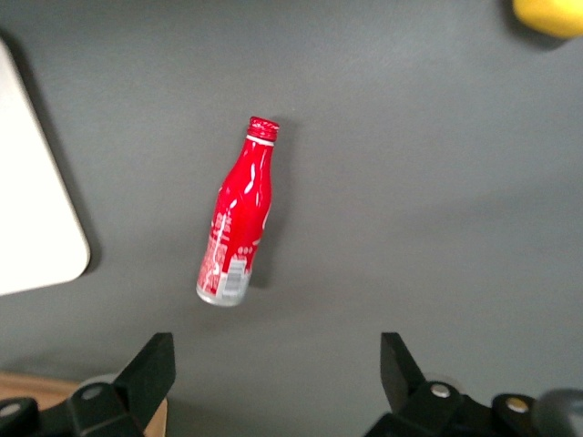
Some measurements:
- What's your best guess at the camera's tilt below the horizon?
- approximately 75°
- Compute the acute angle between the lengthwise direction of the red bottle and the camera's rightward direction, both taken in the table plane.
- approximately 74°
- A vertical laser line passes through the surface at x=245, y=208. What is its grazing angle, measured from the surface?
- approximately 77°
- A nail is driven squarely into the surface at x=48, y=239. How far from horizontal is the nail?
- approximately 88°
